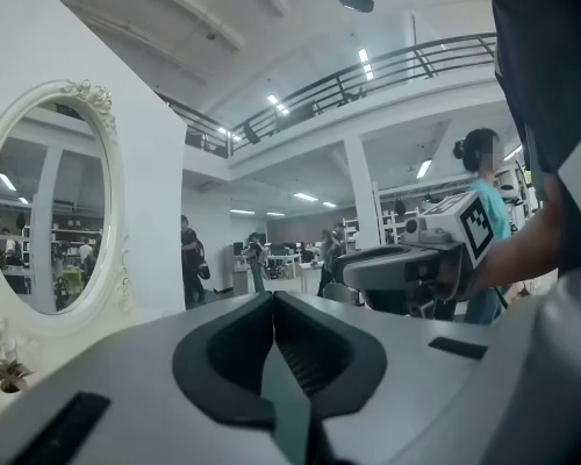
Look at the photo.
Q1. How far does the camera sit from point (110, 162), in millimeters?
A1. 410 millimeters

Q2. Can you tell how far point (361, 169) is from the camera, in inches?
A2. 86.9 inches

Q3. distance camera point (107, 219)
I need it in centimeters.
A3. 44.7 centimeters

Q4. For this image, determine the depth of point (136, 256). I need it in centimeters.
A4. 69.4 centimeters

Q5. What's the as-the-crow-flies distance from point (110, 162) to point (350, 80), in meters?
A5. 3.795 meters

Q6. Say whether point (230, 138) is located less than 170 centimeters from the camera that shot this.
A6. No

